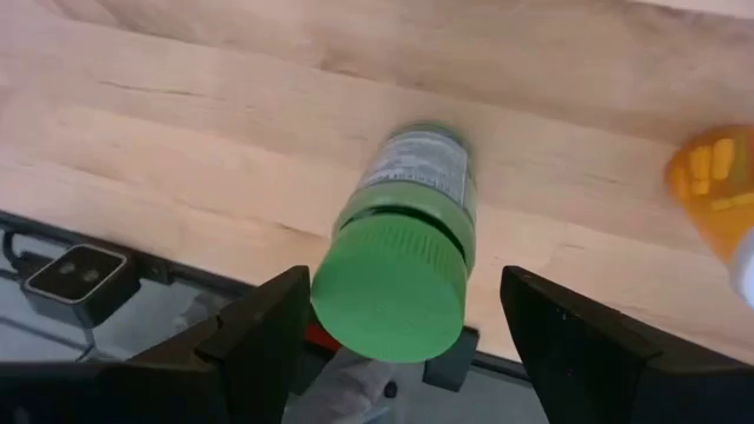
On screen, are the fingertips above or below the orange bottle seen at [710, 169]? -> Below.
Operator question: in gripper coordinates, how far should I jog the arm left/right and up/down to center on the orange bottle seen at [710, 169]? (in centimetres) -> 11.7 to the right, 2.2 up
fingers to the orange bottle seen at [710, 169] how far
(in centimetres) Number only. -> 12.7
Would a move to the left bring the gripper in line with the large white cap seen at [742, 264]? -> No.
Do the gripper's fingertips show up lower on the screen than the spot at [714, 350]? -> No.
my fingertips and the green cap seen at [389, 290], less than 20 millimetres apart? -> Yes.
